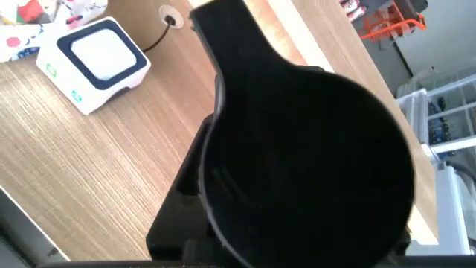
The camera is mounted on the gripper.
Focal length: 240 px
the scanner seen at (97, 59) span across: 12 cm.
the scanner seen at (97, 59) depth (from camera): 33 cm.
